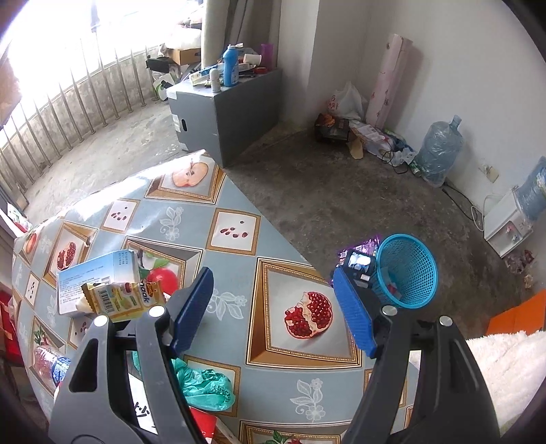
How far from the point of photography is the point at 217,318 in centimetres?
21.9

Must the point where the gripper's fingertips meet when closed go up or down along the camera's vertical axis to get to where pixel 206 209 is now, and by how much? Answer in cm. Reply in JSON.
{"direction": "up", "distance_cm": 4.7}

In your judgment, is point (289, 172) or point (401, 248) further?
point (289, 172)

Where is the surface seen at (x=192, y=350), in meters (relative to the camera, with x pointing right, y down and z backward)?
(-0.094, 0.154, -0.193)

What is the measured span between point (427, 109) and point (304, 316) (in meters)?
1.54

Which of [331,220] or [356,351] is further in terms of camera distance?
[331,220]

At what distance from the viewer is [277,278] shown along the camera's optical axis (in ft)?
0.83

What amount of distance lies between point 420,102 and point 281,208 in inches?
48.68

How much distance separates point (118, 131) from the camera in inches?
51.76

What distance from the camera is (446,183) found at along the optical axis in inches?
44.06

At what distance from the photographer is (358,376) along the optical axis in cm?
18.3

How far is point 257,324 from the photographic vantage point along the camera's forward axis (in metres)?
0.22

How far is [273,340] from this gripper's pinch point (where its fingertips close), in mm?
132

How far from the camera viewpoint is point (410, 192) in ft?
3.39

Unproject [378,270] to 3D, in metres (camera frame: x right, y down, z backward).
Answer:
(0.303, 0.154, -0.541)

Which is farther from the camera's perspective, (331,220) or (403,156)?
(403,156)

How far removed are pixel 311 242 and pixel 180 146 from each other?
93.4 cm

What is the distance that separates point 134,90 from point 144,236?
207.2 centimetres

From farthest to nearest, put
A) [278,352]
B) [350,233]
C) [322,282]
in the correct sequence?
[350,233], [322,282], [278,352]

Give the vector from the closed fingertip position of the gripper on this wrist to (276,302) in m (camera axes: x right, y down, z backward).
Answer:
(0.003, 0.067, -0.106)

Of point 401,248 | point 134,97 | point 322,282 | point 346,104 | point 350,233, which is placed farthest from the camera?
point 134,97

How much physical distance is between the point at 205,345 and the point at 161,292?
0.256ft

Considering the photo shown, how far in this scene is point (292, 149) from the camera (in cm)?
116.1

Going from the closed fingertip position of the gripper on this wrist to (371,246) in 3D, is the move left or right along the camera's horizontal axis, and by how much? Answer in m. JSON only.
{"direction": "right", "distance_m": 0.339}

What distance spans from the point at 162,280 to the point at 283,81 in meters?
1.33

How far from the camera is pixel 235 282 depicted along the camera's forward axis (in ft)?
0.81

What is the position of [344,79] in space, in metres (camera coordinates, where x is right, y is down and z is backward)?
(0.483, -0.957, -1.166)
